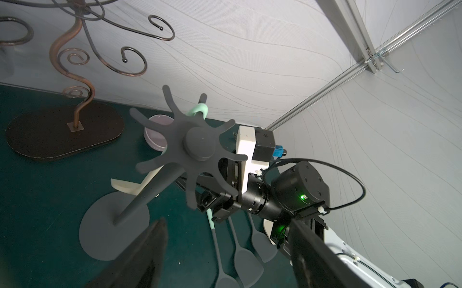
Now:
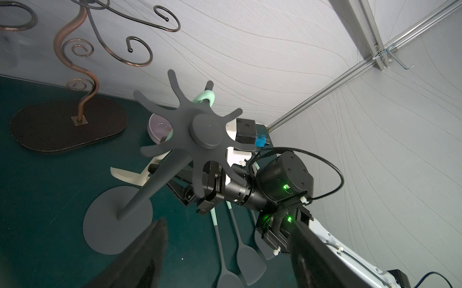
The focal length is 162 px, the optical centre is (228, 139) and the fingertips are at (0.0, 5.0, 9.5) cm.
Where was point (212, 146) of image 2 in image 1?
[205, 159]
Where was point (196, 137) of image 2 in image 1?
[189, 151]
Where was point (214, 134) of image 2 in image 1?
[207, 147]
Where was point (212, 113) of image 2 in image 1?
[205, 126]
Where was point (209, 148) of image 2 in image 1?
[202, 160]
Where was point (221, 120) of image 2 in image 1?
[215, 133]
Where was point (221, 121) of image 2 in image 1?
[214, 133]
